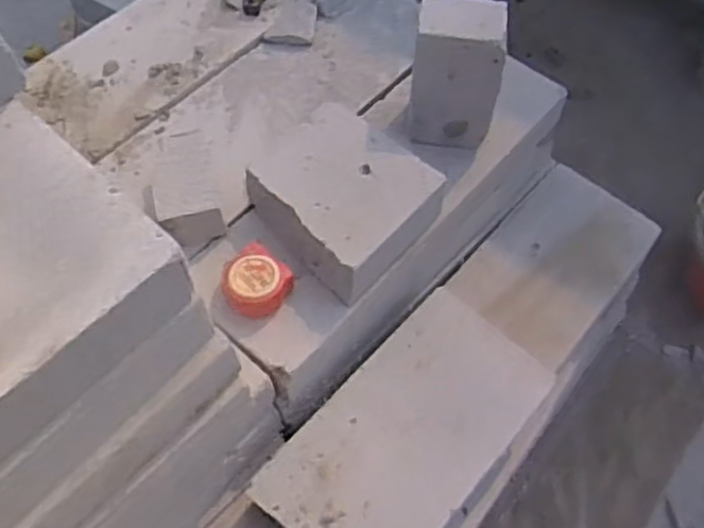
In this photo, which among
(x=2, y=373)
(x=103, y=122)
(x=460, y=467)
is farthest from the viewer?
(x=103, y=122)

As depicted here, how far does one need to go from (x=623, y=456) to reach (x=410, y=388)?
0.617m

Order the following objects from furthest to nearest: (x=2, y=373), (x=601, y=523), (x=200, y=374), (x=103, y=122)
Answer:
(x=601, y=523) > (x=103, y=122) > (x=200, y=374) > (x=2, y=373)

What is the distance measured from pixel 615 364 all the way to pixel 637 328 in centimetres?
10.2

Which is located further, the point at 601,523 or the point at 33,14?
the point at 33,14

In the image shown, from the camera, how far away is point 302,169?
90.7 centimetres

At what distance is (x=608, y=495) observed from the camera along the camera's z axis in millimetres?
1297

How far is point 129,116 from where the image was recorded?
1.043m

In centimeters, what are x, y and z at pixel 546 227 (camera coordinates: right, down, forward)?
(30.6, -5.7, 113.1)

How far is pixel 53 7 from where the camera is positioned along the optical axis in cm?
189.7

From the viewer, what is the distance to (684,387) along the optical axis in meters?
1.401

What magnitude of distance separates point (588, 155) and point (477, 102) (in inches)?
39.15

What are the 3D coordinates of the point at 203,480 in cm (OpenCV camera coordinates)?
(-17.5, 25.6, 89.9)

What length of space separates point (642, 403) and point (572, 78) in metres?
0.893

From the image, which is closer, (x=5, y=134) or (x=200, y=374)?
(x=5, y=134)

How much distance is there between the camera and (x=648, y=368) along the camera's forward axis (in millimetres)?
1400

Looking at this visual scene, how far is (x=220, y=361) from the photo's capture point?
2.392 feet

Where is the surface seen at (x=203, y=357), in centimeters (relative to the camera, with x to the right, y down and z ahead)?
(-14.0, 8.8, 71.4)

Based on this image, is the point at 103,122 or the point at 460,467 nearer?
the point at 460,467

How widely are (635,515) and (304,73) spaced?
0.949 meters

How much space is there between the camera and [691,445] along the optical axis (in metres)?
1.343

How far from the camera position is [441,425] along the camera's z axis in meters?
0.889

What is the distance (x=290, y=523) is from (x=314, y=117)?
494 mm
